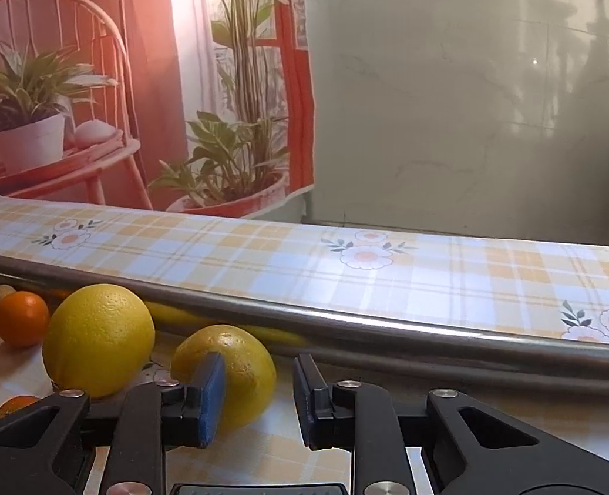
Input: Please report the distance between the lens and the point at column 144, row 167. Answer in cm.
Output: 84.5
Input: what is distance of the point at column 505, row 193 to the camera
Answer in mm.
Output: 1230
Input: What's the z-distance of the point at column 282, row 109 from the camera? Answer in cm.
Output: 104.8
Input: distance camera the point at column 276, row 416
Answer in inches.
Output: 7.7
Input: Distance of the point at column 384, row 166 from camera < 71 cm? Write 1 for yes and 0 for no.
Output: 0
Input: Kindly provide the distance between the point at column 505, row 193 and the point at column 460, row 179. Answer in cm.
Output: 15.1
